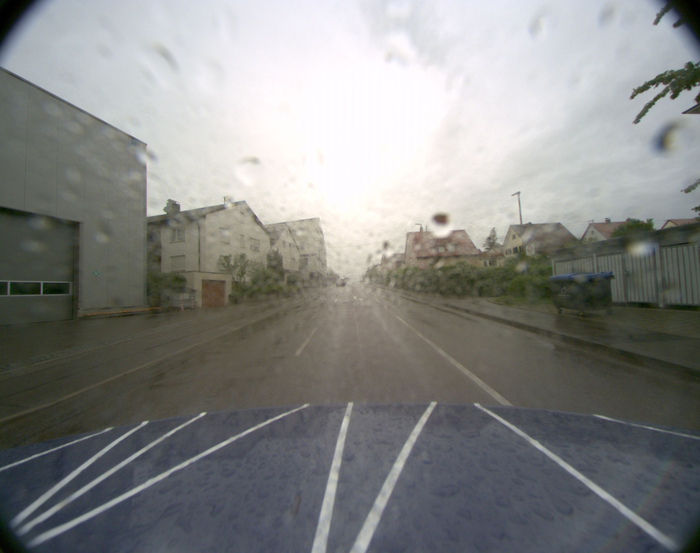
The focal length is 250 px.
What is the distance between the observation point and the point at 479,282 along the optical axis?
61.7 ft

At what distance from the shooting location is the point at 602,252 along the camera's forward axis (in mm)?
8686

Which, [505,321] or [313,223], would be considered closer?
[505,321]

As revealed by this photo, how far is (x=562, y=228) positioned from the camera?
4390 cm

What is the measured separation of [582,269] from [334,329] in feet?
31.8

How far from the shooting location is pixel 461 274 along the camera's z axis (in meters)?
19.0

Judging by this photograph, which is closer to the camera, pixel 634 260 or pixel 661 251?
pixel 661 251

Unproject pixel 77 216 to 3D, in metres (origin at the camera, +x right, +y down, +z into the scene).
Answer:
(-13.94, -3.19, 12.51)

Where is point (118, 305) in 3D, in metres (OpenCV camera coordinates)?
(-13.27, 1.51, 14.04)

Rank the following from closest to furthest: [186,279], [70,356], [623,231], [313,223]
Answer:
[70,356] → [186,279] → [623,231] → [313,223]

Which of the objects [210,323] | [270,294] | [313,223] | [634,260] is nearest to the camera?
[634,260]

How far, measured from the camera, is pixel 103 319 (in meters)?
12.9

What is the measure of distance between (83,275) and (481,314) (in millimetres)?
19078

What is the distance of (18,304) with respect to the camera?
10831 millimetres

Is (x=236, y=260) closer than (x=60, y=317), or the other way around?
(x=60, y=317)

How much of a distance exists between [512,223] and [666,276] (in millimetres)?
44695

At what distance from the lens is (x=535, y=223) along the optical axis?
4513cm

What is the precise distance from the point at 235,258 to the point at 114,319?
13385 millimetres

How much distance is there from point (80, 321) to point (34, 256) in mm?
3508

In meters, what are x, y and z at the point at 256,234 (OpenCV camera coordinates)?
(-11.34, -5.31, 29.38)

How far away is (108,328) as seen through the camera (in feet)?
32.4

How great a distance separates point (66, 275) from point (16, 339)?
583 centimetres

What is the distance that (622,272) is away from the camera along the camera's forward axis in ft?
26.4
